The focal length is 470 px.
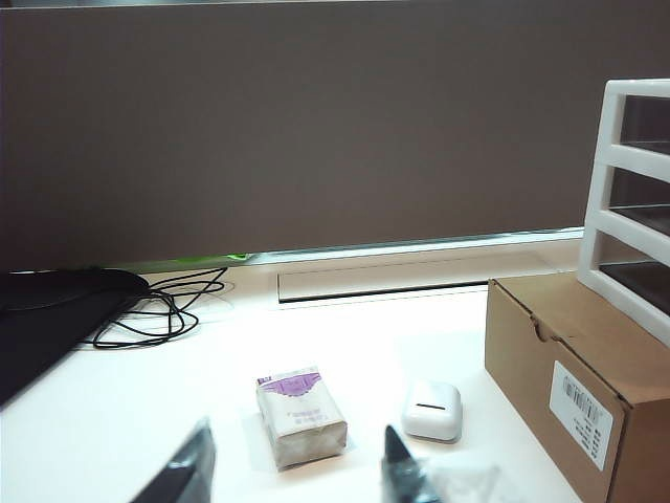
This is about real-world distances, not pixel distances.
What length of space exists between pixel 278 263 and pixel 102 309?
0.246m

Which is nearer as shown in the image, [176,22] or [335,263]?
[176,22]

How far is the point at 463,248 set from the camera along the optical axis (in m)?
0.736

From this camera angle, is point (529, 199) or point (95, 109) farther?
point (529, 199)

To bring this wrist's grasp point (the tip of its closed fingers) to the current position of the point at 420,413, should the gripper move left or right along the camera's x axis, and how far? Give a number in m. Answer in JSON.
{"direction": "right", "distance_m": 0.067}

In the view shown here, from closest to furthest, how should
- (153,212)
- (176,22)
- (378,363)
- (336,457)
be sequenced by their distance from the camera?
(336,457) < (378,363) < (176,22) < (153,212)

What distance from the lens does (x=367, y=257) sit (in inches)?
28.24

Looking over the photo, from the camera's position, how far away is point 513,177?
680 millimetres

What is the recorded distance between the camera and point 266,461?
1.158ft

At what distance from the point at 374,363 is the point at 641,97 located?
1.006 feet

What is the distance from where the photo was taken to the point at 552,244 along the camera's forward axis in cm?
73.2

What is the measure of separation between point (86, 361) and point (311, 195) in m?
0.334

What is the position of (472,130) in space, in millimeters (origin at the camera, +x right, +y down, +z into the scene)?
(174, -166, 644)

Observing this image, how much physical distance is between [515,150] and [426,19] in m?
0.215

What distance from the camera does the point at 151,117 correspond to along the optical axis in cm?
59.1

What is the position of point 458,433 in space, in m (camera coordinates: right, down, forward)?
(0.085, 0.135, 0.358)

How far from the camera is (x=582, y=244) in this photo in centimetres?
39.2

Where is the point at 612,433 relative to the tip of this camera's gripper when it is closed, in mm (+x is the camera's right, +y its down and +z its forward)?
(161, 64, 174)

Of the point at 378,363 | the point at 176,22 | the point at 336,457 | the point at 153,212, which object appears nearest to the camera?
the point at 336,457

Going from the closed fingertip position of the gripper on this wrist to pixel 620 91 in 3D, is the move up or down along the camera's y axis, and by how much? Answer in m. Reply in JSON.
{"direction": "up", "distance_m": 0.154}

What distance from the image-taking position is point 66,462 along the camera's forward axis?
36.2cm

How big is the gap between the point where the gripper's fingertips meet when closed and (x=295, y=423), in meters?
0.265

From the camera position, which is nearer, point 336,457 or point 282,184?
point 336,457

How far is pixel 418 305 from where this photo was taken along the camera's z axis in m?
0.567

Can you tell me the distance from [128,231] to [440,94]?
1.492ft

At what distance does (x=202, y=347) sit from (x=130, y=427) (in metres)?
0.121

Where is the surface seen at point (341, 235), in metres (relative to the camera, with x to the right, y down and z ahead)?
(-0.003, -0.025, 0.683)
